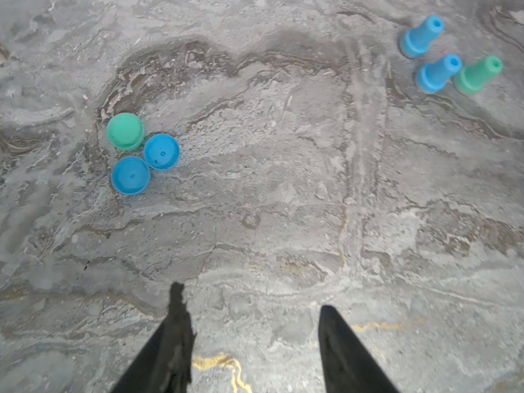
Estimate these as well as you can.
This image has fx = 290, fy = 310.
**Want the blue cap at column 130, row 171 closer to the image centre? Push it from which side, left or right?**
left

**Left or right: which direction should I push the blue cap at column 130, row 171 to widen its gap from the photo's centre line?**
left

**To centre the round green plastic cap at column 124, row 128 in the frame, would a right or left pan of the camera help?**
left

